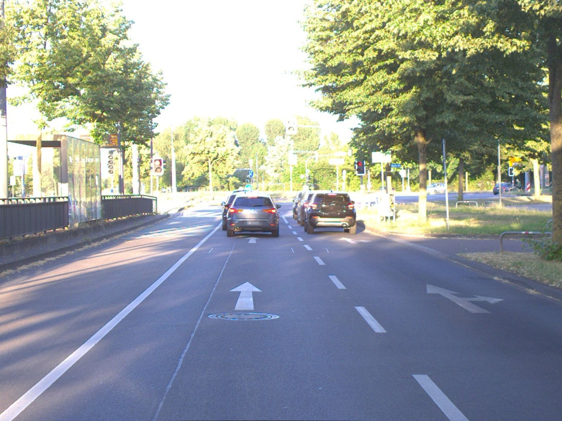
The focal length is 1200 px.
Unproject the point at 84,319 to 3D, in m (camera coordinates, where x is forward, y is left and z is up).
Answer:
(14.39, 2.35, -1.30)

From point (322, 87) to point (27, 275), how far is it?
81.6ft

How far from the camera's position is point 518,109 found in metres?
41.9

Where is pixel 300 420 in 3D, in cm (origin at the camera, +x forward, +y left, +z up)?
(811, -13, -141)

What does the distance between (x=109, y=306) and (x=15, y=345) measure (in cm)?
406

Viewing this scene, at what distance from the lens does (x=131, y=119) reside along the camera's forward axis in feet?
144

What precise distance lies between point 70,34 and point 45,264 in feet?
32.0

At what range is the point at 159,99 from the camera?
4304cm

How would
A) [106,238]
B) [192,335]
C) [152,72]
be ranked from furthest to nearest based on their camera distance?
1. [152,72]
2. [106,238]
3. [192,335]

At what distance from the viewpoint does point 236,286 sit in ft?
64.0

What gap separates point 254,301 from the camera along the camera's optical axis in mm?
16824

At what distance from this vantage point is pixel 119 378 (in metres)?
9.93

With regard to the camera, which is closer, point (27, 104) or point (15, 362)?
point (15, 362)

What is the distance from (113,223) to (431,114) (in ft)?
37.5

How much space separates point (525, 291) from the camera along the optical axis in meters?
19.1

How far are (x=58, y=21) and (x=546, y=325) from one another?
21321mm

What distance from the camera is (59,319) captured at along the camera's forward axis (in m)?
14.5

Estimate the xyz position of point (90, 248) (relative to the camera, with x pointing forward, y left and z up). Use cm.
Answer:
(3095, 490, -97)

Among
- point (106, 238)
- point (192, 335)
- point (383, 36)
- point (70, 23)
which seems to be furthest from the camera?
point (383, 36)

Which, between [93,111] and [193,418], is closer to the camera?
[193,418]

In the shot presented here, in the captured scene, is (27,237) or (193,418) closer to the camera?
(193,418)

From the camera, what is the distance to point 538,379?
9.98 m

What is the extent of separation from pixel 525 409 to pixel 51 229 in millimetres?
22634
